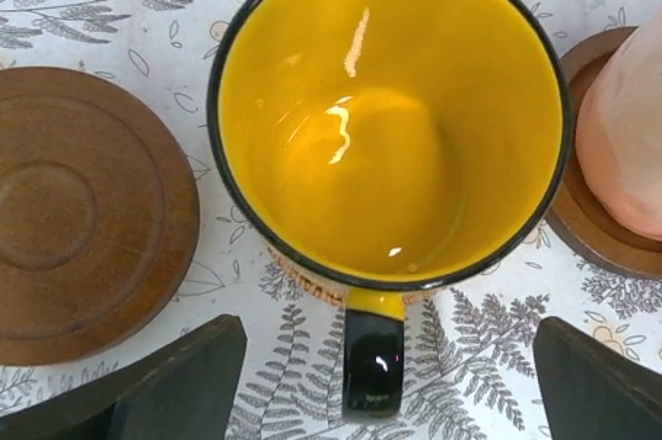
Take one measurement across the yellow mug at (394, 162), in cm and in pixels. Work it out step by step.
Actual size ≈ 8.3 cm
Edge pixels: (259, 231), (562, 78)
Apparent size = √((562 - 259)² + (231 - 78)²) = 339 px
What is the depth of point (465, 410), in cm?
22.0
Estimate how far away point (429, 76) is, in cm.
19.1
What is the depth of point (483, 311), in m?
0.227
